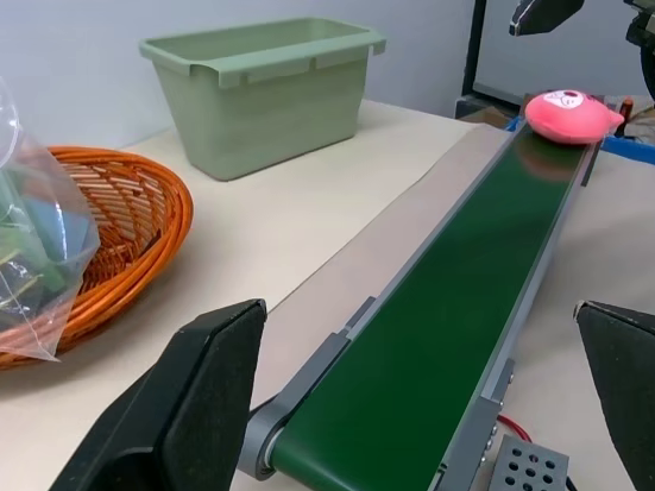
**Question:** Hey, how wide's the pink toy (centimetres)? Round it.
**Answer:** 6 centimetres

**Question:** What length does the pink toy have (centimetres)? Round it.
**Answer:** 10 centimetres

